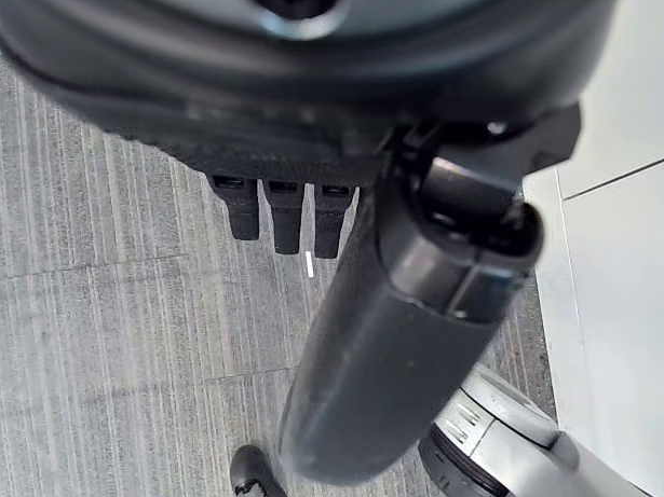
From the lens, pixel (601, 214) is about 45.0 cm away.
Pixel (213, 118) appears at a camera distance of 5.0 cm.
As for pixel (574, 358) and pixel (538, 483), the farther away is pixel (574, 358).
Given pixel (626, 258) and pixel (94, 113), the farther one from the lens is pixel (626, 258).
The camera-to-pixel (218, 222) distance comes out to 63.3 cm.
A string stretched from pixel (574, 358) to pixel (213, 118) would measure 69.8 cm.
